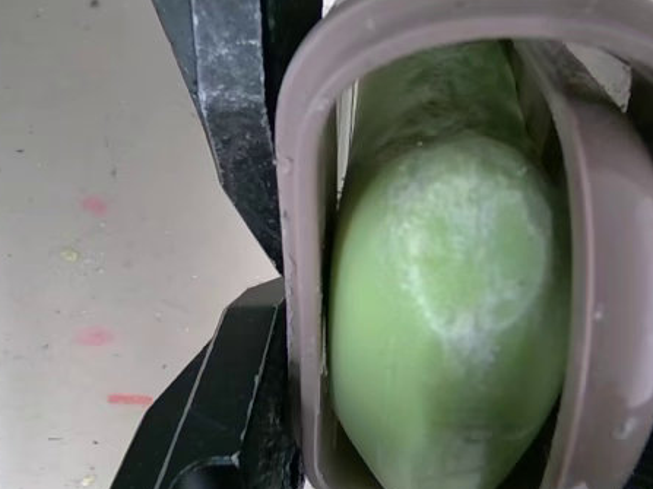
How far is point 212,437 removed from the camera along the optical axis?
61 mm

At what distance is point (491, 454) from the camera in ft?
0.18

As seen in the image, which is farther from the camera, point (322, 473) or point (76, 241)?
point (76, 241)

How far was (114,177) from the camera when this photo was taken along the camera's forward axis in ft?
0.51

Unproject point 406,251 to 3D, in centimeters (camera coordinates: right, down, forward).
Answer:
(0.8, 0.1, 5.3)

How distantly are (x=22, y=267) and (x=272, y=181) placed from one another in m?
0.12

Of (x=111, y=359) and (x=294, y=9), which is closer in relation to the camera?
(x=294, y=9)

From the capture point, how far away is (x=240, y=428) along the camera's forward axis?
0.06m

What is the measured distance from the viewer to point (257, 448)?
6.4 centimetres

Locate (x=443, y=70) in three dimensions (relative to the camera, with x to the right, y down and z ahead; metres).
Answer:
(0.014, -0.021, 0.070)

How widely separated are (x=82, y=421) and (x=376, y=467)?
0.419 feet

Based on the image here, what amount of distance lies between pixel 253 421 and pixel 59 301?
11.5 cm

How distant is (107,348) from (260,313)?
10.3cm

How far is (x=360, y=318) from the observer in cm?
5.7

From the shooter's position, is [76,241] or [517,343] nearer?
[517,343]

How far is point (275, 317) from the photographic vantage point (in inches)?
2.87

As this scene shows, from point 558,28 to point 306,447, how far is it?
0.05 m

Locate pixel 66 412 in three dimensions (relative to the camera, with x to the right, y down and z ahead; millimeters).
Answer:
(-71, 46, 162)

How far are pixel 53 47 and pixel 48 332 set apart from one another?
0.07 metres

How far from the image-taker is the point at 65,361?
0.527ft

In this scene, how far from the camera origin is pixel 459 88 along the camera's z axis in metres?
0.07
